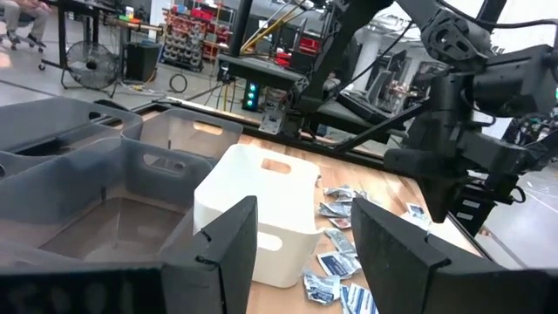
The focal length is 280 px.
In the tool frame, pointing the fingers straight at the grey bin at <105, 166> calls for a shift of 24.7 centimeters to the left and 8.1 centimeters down.
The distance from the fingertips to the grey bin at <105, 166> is 36.3 centimeters.
